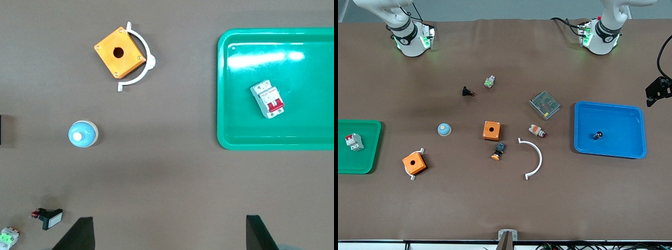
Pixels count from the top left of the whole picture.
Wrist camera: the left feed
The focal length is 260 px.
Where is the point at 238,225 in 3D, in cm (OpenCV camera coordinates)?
(17.7, 24.9, 62.3)

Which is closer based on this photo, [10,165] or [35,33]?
[35,33]

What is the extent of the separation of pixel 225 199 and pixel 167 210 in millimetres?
144

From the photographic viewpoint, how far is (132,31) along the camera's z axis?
22.30 inches

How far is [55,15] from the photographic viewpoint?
59.4 cm

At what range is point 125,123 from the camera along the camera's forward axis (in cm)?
61.5

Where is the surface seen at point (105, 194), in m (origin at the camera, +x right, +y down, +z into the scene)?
(-0.150, 0.170, 0.645)

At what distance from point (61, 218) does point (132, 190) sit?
0.651 ft

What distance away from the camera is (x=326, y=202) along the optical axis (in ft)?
1.942

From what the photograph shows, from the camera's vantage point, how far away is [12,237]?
0.662 meters

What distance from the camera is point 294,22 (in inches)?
21.39

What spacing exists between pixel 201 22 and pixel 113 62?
209mm

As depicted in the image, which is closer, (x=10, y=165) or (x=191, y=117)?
(x=191, y=117)

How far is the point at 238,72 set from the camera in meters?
0.571

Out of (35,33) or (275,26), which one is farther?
(35,33)

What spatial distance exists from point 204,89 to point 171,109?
8.8cm

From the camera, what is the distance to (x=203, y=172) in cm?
61.2

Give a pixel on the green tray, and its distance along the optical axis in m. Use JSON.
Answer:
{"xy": [229, 132], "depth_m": 0.591}
